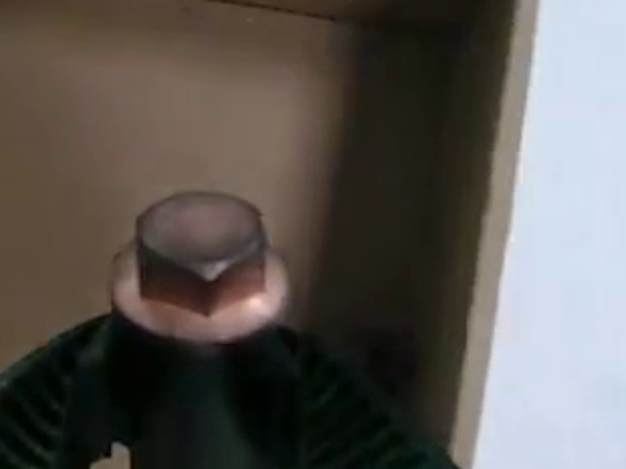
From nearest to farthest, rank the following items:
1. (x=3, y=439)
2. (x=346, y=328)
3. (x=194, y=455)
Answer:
(x=3, y=439) < (x=194, y=455) < (x=346, y=328)

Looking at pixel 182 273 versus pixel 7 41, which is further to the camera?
pixel 7 41

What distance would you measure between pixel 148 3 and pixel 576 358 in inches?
5.00

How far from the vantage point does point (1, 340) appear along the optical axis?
20.1 cm

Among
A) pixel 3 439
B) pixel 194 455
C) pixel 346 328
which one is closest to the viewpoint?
pixel 3 439

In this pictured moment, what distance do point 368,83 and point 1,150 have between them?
88mm

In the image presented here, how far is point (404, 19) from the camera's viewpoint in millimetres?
210

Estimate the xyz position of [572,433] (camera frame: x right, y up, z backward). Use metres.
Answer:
(0.054, -0.041, -0.197)

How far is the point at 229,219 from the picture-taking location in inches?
4.49

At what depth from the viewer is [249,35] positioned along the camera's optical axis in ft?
0.71

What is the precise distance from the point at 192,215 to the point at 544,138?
0.390 ft

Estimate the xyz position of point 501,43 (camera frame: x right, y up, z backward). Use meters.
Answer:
(0.035, 0.035, -0.172)

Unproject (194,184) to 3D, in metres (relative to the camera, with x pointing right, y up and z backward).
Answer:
(-0.027, 0.011, -0.209)

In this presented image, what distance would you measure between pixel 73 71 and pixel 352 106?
6.7cm

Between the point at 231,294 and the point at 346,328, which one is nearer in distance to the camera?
the point at 231,294

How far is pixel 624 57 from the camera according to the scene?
0.21 metres

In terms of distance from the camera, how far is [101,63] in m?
0.21

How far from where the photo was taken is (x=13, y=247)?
206 millimetres

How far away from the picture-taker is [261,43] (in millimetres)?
216

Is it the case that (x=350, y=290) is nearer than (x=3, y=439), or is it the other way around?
(x=3, y=439)

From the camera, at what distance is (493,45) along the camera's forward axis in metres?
0.18

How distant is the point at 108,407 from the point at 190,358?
0.02 metres

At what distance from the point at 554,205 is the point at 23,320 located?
0.12 metres
